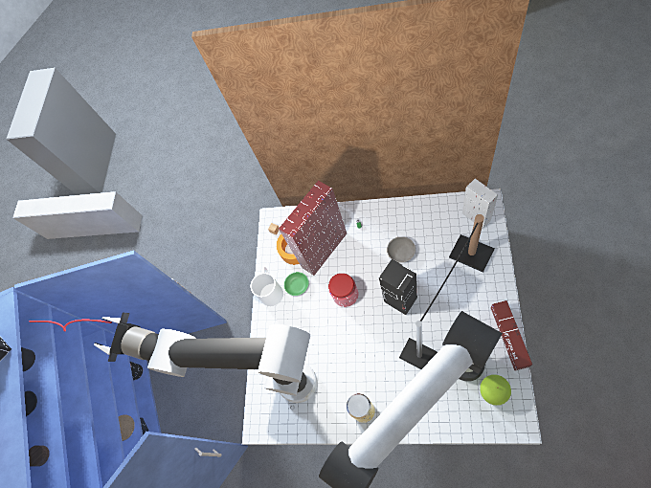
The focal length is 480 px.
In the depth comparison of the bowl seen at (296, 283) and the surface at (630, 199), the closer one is the bowl seen at (296, 283).
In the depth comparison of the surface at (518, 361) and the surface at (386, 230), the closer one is the surface at (518, 361).
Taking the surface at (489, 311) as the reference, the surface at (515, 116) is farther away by 1.0 m.
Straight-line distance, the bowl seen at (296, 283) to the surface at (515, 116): 1.6 m.
